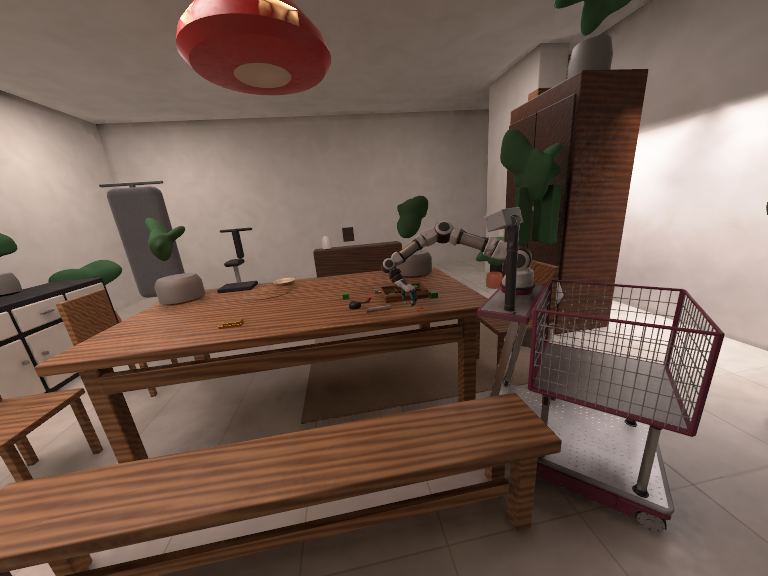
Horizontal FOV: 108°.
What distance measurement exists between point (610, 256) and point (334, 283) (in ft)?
8.468

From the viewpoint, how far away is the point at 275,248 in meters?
5.784

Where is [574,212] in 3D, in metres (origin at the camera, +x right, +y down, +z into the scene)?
(1.676, -0.664, 2.456)

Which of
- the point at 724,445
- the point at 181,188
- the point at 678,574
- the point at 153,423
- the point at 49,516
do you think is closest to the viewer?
the point at 49,516

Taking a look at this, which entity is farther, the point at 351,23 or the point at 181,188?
the point at 181,188

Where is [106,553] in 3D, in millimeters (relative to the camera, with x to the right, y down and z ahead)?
(-1214, 1162, 1221)

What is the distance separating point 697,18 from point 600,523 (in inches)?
157.82

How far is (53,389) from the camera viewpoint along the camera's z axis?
8.137 feet

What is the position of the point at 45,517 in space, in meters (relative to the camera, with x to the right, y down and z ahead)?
(-1.121, 0.760, 0.924)

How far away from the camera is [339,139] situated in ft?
17.833

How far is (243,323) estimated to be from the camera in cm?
159.0

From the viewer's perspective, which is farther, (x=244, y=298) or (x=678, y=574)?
(x=244, y=298)

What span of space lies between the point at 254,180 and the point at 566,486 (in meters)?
6.081

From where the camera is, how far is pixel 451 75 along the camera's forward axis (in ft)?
13.272

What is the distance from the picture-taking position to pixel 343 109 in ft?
16.605

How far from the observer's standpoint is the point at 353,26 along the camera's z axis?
9.129ft

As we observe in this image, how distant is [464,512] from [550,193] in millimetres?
2232

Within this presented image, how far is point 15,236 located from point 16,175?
2.604 feet

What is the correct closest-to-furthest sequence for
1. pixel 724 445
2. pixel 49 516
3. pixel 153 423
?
pixel 49 516
pixel 724 445
pixel 153 423

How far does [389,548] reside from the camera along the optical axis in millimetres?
1157

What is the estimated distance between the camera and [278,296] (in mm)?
2072

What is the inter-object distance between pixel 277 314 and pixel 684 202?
12.451ft

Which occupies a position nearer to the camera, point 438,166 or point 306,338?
point 306,338
